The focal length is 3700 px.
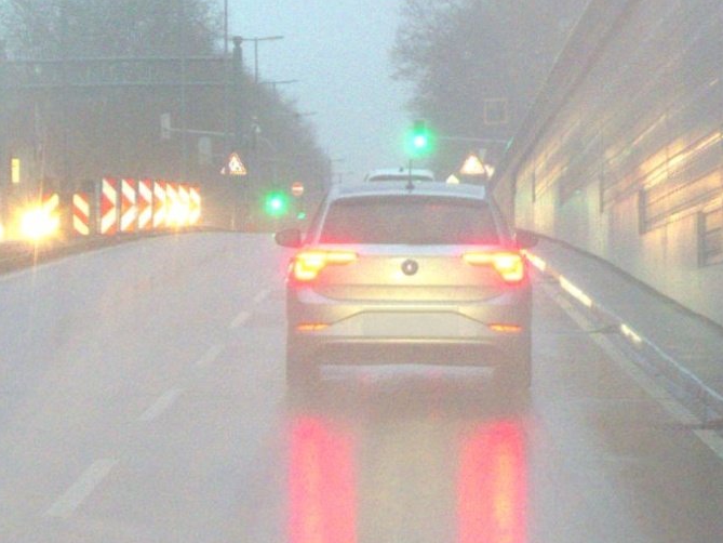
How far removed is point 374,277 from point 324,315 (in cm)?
41

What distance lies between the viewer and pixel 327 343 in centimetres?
2442

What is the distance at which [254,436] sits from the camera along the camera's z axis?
24.4m

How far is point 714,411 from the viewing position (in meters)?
24.2

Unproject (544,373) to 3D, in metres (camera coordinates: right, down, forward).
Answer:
(1.21, 0.67, 24.47)

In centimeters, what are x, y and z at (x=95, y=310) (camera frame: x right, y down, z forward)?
(-464, 69, 6483)

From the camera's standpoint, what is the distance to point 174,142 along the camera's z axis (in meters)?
76.4

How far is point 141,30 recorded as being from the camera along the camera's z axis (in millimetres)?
66701

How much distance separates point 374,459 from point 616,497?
162 cm

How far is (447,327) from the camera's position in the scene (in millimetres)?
24285

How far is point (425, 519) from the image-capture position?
24.4 m

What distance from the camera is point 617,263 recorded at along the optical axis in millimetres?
24268

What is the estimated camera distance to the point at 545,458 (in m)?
24.4

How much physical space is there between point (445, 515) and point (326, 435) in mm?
945

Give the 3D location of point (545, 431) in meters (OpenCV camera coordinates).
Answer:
(1.21, 1.04, 24.39)

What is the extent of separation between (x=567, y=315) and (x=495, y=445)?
98 cm
